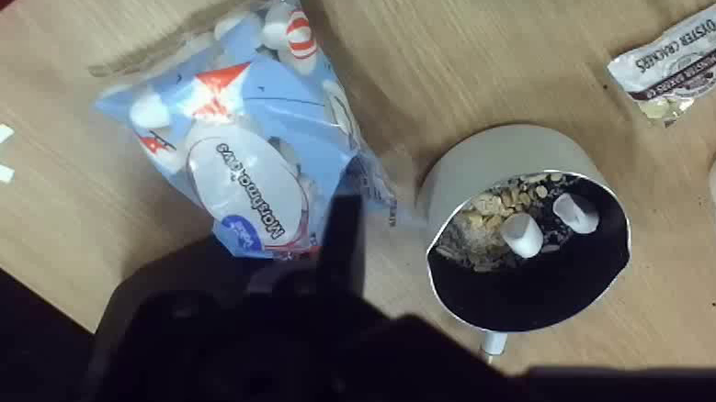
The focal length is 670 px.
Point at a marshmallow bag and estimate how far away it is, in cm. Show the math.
Position in the image: (236, 111)
Edges: (187, 196), (344, 93)
Size in the image = √((344 - 187)² + (196 - 93)²) = 188 px
Physical size ≈ 13.1 cm
Distance from the camera = focal length · physical size / size in the image = 670 · 13.1 / 188 = 46.7 cm
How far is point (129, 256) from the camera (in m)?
0.567
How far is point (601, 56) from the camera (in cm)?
54.2
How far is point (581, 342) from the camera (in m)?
0.707
